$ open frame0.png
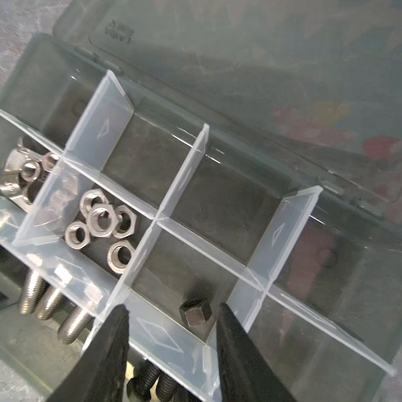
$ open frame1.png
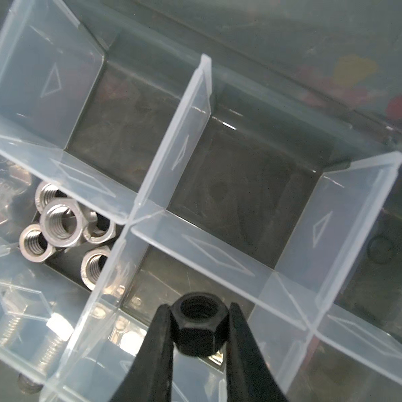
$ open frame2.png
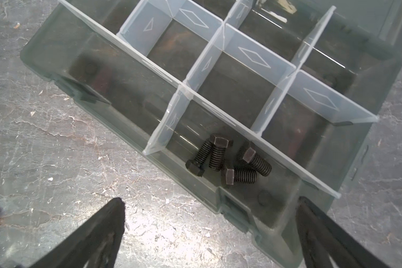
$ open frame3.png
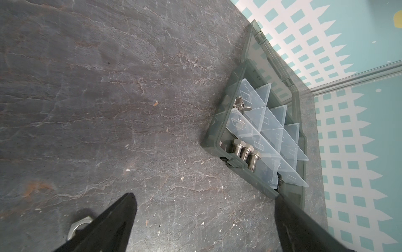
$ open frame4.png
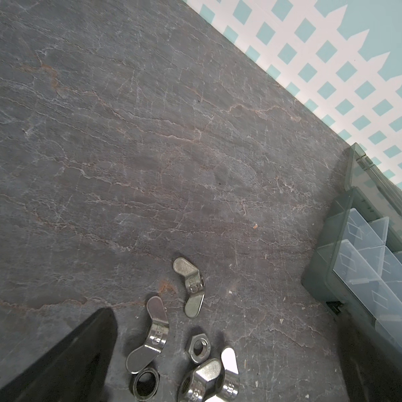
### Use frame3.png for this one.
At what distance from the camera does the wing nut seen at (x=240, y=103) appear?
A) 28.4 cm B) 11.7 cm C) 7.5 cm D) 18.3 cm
A

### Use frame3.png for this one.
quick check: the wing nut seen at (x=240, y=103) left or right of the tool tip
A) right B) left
A

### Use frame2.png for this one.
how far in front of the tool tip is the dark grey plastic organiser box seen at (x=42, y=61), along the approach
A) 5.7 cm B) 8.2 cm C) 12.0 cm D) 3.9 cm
C

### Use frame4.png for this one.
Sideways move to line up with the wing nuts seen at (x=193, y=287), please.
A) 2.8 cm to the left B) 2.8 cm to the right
A

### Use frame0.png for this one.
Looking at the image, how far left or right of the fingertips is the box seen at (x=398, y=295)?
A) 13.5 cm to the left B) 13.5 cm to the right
B

